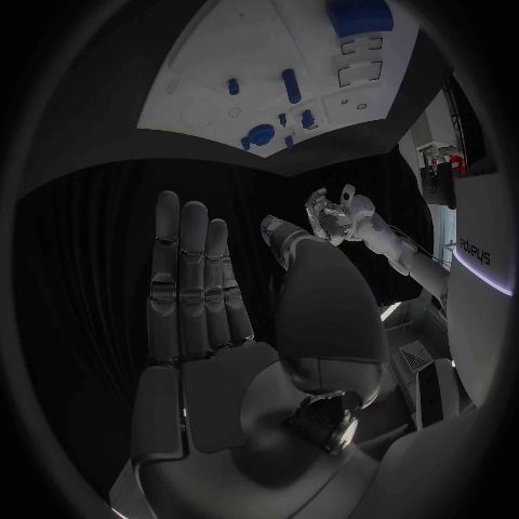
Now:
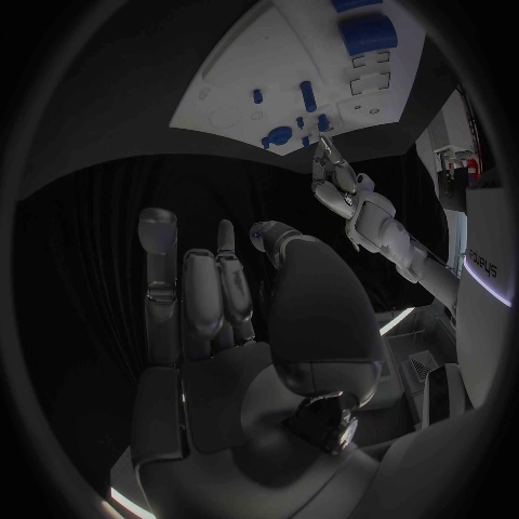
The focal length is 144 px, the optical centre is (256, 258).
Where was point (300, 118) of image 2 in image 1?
[282, 114]
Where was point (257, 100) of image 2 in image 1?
[233, 90]
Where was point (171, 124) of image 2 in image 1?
[139, 125]
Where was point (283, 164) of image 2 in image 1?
[266, 167]
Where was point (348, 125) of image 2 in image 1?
[334, 123]
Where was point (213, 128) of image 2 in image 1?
[187, 127]
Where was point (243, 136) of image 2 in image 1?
[221, 137]
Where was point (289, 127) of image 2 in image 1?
[270, 124]
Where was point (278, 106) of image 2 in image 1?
[258, 100]
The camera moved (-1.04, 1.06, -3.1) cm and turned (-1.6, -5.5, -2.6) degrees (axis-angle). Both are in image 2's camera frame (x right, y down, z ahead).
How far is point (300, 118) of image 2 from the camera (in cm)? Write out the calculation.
Match in image 1: (282, 114)
Lens distortion: too large to triangulate
Depth ≈ 25.2 cm
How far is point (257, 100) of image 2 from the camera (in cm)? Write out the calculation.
Match in image 1: (233, 90)
Lens distortion: too large to triangulate
Depth ≈ 15.9 cm
